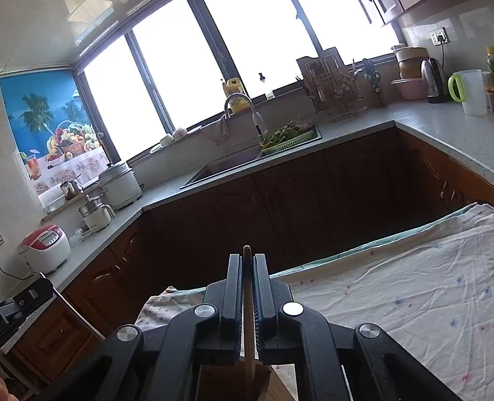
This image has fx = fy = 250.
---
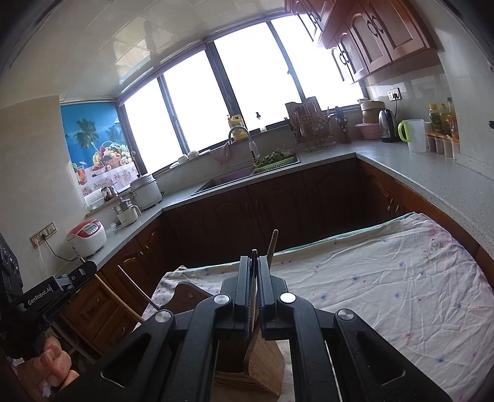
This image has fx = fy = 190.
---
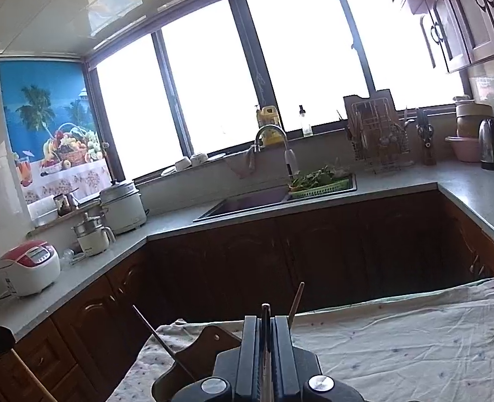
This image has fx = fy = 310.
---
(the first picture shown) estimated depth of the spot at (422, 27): 96 cm
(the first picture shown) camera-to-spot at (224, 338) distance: 7 cm
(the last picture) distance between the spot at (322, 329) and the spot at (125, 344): 111 cm
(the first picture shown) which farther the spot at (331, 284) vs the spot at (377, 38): the spot at (377, 38)
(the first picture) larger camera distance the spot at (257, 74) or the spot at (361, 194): the spot at (257, 74)
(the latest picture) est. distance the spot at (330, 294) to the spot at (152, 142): 172 cm
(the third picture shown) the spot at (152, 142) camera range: 231 cm
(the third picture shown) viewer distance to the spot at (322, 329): 52 cm
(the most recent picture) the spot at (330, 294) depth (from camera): 136 cm
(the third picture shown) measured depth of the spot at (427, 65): 152 cm
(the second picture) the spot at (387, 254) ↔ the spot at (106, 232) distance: 174 cm
